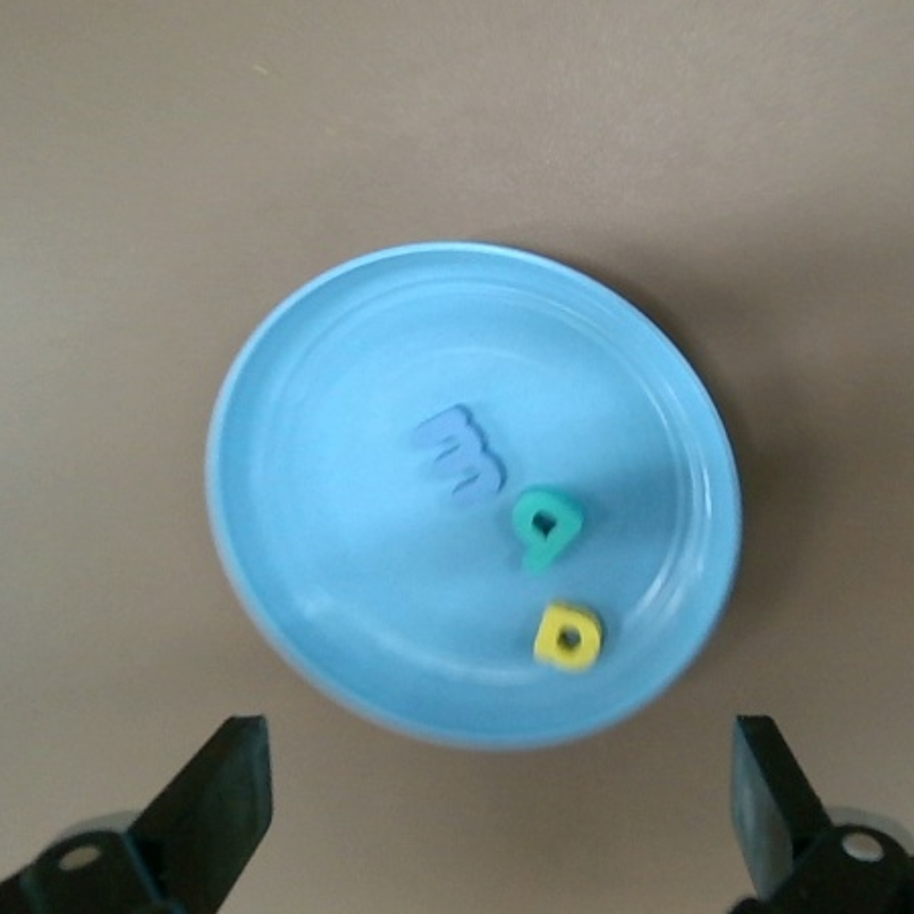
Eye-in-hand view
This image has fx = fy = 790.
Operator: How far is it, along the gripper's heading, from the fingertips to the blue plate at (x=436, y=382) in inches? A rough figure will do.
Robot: 5
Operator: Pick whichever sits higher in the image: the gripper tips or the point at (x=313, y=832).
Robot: the gripper tips
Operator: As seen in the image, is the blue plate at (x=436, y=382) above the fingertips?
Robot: yes
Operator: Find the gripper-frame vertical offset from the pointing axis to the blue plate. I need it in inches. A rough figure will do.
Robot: 3 up
